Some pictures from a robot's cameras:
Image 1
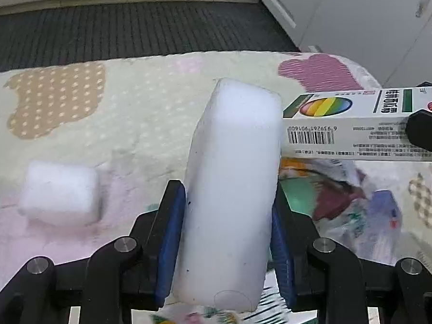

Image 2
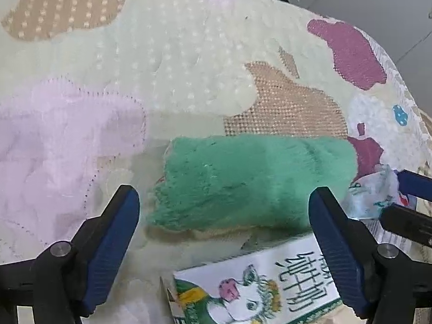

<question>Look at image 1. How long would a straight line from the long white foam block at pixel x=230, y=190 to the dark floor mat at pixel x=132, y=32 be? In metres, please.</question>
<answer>1.201</answer>
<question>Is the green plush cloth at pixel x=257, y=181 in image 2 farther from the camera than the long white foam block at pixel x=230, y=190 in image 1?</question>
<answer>Yes</answer>
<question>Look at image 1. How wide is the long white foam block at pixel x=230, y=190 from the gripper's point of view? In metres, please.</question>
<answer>0.031</answer>
